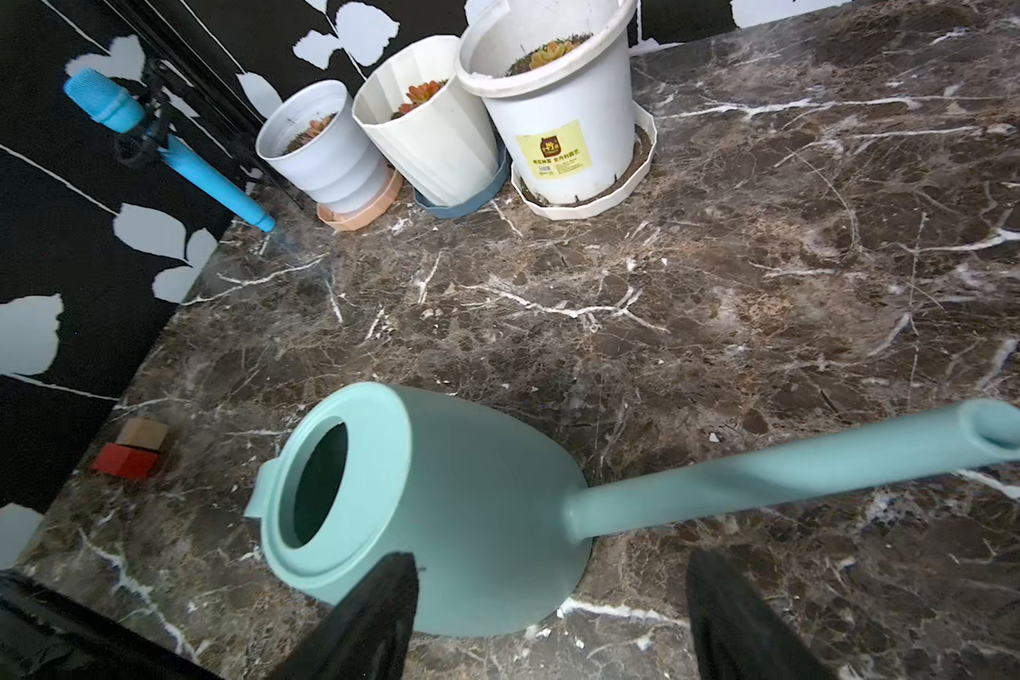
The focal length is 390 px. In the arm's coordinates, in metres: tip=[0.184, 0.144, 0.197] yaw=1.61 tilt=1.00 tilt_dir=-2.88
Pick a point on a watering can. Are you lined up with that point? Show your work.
Watering can: pixel (403, 468)
Where the gripper would land if lowered vertically: (643, 571)
Gap right in the image ~ -0.067 m
Gap up in the image ~ 0.032 m
Image right, in the arm's axes = (cos(yaw), sin(yaw)) = (cos(1.61), sin(1.61)) = (-0.039, 0.999)
Image up, in the arm's axes = (-sin(yaw), cos(yaw)) = (-0.999, -0.039)
Move = gap right * image right + gap up * image up = -0.067 * (-0.039, 0.999) + 0.032 * (-0.999, -0.039) = (-0.029, -0.068) m
Target = tip + move = (0.184, 0.144) + (-0.029, -0.068) = (0.155, 0.076) m
Distance to move = sqrt((-0.029)**2 + (-0.068)**2) = 0.074 m
Lined up (within 0.02 m)? 0.074 >= 0.02, so no
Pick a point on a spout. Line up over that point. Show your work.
Spout: pixel (977, 432)
Where the gripper would land if lowered vertically: (643, 571)
Gap right in the image ~ 0.102 m
Gap up in the image ~ 0.027 m
Image right, in the arm's axes = (cos(yaw), sin(yaw)) = (cos(1.61), sin(1.61)) = (-0.039, 0.999)
Image up, in the arm's axes = (-sin(yaw), cos(yaw)) = (-0.999, -0.039)
Move = gap right * image right + gap up * image up = 0.102 * (-0.039, 0.999) + 0.027 * (-0.999, -0.039) = (-0.031, 0.101) m
Target = tip + move = (0.184, 0.144) + (-0.031, 0.101) = (0.153, 0.245) m
Distance to move = sqrt((-0.031)**2 + 0.101**2) = 0.106 m
Lined up before the move (within 0.02 m)? 0.106 >= 0.02, so no
